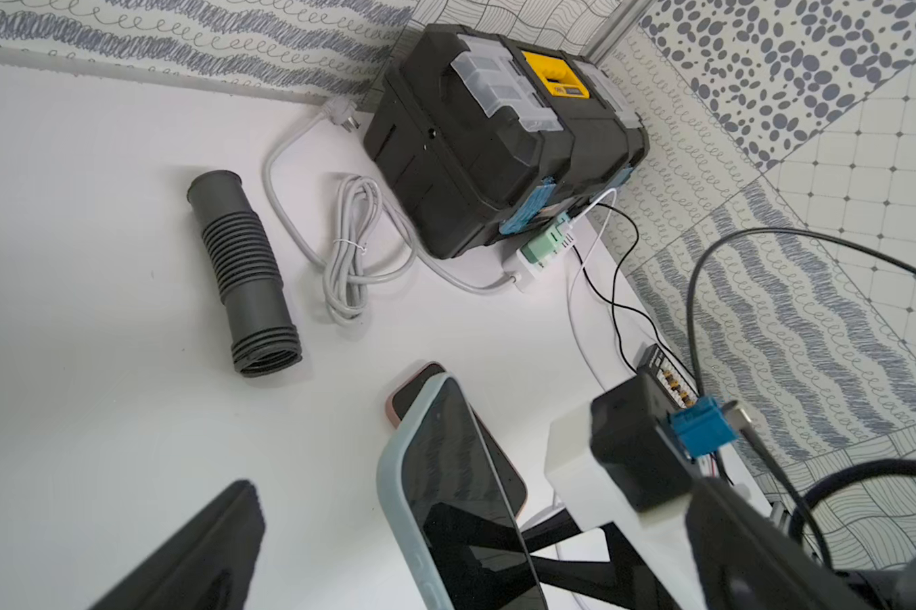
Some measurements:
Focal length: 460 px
Q: How far forward until the jaws are level with the phone at x=441, y=494 (millimeters)? No need to be exact. Digits only.
A: 64
Q: How far left or right should I steer the arm to line up with the toolbox at x=505, y=133 (millimeters)? No need to be exact. Digits only. Count right as positive.
A: 28
Q: Figure out whether the phone at x=441, y=494 lies left or right of the hand.
A: left
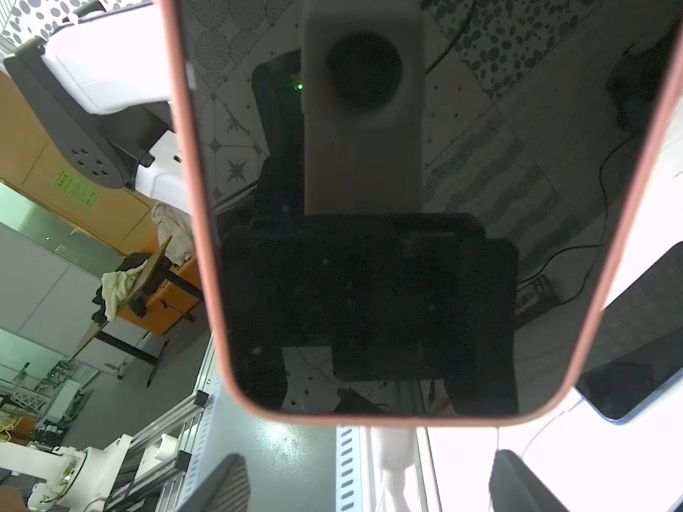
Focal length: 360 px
Q: How far left or right should I steer the arm to line up with the pink-cased phone at x=203, y=222 (millimeters)? No need to be exact. Digits only. Count right as positive.
A: -27
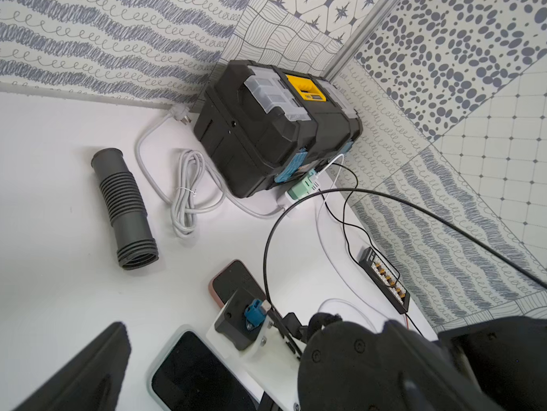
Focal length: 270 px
Q: How far left or right should I steer the arm to line up with the black ribbed hose at x=136, y=253 (millimeters)? No need to be exact. Digits only. Positive means right.
A: -144
